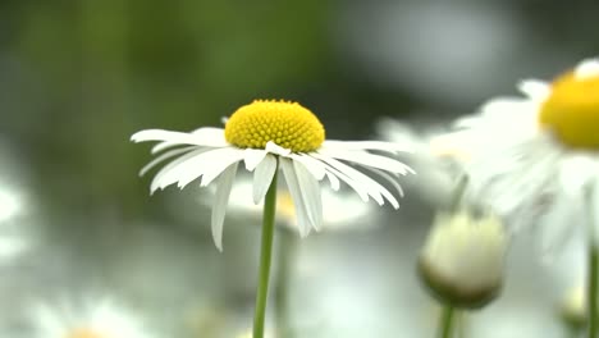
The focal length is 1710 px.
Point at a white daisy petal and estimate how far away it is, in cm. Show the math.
Location: (369, 160)
Opposite edges: (319, 150), (412, 170)
Span in pixels = √((412 − 319)² + (170 − 150)²) = 95 px
Real span ≈ 1.8 cm
Distance = focal length × real span / span in pixels = 1710 × 1.8 / 95 = 32.4 cm
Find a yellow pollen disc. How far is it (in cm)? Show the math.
Location: (274, 127)
Opposite edges: (225, 124), (324, 131)
Span in pixels = √((324 − 225)² + (131 − 124)²) = 99 px
Real span ≈ 1.9 cm
Distance = focal length × real span / span in pixels = 1710 × 1.9 / 99 = 32.8 cm
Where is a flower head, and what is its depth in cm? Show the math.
Location: (273, 152)
Opposite edges: (132, 140), (411, 170)
Span in pixels = √((411 − 132)² + (170 − 140)²) = 281 px
Real span ≈ 5.3 cm
Distance = focal length × real span / span in pixels = 1710 × 5.3 / 281 = 32.3 cm
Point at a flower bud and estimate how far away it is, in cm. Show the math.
Location: (463, 259)
Opposite edges: (457, 306), (470, 213)
Span in pixels = √((470 − 457)² + (306 − 213)²) = 94 px
Real span ≈ 1.9 cm
Distance = focal length × real span / span in pixels = 1710 × 1.9 / 94 = 34.6 cm
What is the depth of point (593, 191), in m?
0.317
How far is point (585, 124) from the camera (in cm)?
34.8
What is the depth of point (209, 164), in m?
0.317
